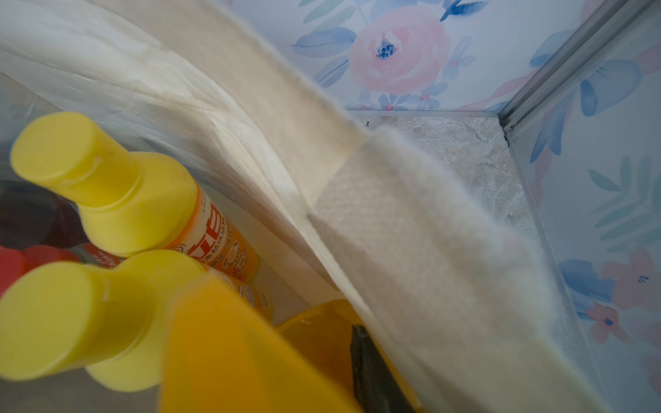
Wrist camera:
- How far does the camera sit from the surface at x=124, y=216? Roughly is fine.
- 11 centimetres.
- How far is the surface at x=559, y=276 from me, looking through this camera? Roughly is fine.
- 35 centimetres.
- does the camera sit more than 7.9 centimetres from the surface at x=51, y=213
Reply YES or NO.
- YES.
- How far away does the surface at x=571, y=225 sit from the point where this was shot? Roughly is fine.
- 34 centimetres.
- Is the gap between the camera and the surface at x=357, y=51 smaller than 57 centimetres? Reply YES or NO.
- YES.
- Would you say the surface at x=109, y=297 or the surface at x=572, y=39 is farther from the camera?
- The surface at x=572, y=39.
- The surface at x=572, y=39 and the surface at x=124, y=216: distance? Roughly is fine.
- 53 centimetres.
